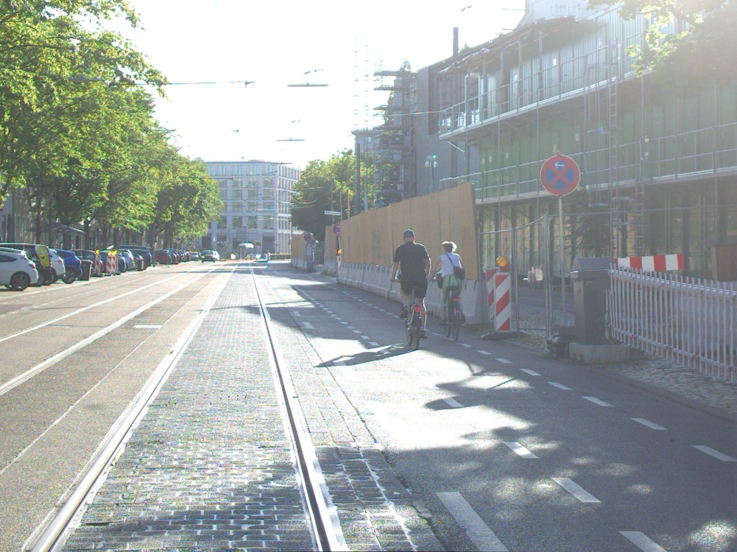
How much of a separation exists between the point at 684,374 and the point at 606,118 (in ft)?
96.8

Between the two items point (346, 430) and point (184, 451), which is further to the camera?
point (346, 430)

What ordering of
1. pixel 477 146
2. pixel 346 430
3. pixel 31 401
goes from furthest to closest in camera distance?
pixel 477 146 > pixel 31 401 > pixel 346 430

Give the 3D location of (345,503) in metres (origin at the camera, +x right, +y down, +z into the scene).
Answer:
(-0.14, 1.39, 9.72)

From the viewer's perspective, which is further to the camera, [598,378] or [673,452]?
[598,378]

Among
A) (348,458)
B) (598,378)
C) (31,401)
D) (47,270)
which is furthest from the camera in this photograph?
(47,270)

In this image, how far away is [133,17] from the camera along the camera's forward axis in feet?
139

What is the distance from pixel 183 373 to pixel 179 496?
31.1ft

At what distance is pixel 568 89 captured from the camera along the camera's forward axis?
52.7 metres

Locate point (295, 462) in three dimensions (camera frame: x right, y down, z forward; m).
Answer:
(-0.53, 1.33, 11.38)

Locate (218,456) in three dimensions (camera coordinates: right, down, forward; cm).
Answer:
(-110, 132, 1158)

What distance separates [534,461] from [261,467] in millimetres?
2007

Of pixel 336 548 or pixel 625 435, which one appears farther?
pixel 625 435

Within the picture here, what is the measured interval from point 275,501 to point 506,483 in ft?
5.65

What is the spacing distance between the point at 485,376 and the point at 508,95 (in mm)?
41978

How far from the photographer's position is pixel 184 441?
12.4m

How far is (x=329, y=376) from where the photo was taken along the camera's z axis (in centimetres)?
1881

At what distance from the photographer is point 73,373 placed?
62.6 feet

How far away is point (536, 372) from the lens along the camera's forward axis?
20.0 metres

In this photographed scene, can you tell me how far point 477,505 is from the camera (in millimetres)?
9501

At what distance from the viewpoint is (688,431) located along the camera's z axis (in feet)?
45.3

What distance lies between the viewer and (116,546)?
8.15 m

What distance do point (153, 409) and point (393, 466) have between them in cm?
491
